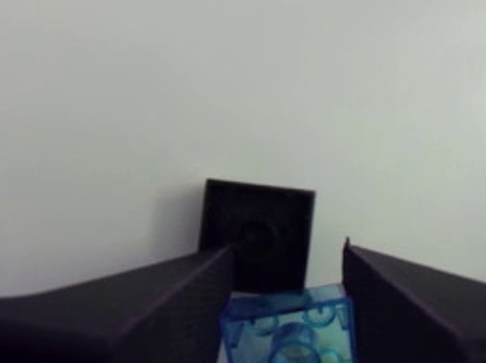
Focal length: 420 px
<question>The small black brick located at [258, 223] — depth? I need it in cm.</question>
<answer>11.7 cm.</answer>
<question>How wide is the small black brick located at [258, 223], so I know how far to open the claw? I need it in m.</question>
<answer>Roughly 0.031 m.</answer>
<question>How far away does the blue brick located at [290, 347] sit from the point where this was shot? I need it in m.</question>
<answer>Somewhere near 0.104 m.</answer>
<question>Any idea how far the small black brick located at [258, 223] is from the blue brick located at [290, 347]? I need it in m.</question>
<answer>It comes to 0.036 m.</answer>
